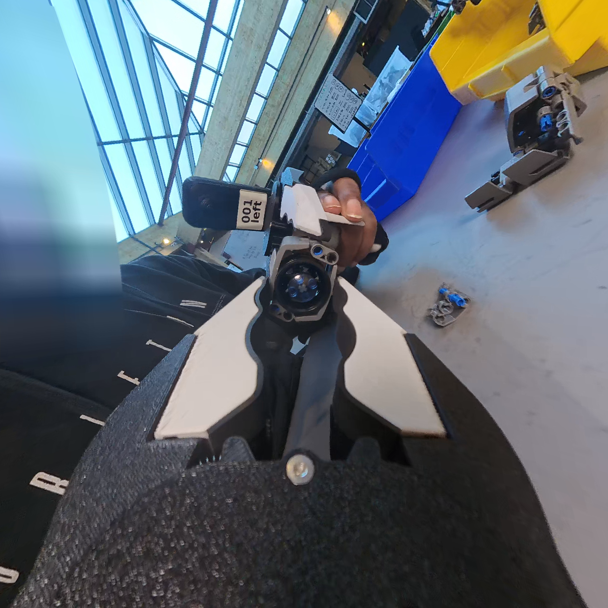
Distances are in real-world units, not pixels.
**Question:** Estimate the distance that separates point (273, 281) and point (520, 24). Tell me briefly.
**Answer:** Roughly 427 millimetres in a straight line.

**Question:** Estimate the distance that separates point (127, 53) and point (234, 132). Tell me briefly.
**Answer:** Roughly 1980 millimetres in a straight line.

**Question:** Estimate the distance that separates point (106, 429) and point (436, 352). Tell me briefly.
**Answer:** Roughly 171 millimetres in a straight line.

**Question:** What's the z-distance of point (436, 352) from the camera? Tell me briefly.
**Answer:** The depth is 167 millimetres.

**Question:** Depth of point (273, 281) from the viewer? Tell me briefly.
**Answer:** Somewhere near 137 millimetres.

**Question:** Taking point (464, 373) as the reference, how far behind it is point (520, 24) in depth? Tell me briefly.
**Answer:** That's about 147 millimetres.

